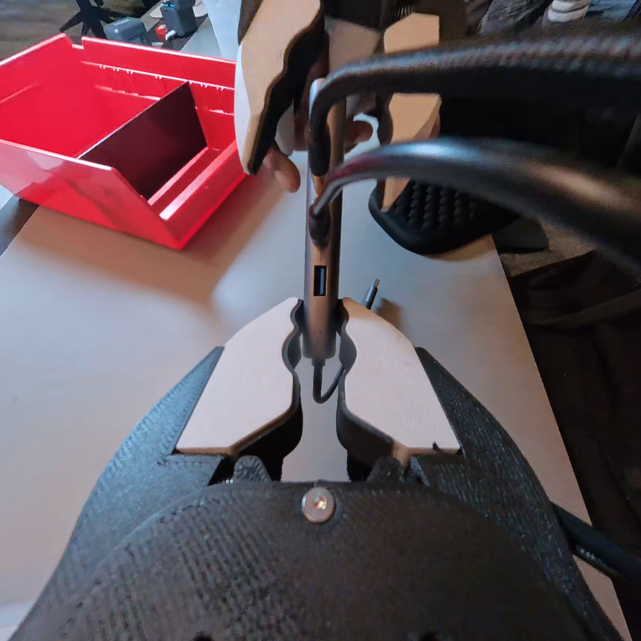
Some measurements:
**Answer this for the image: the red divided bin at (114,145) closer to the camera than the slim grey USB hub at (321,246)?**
no

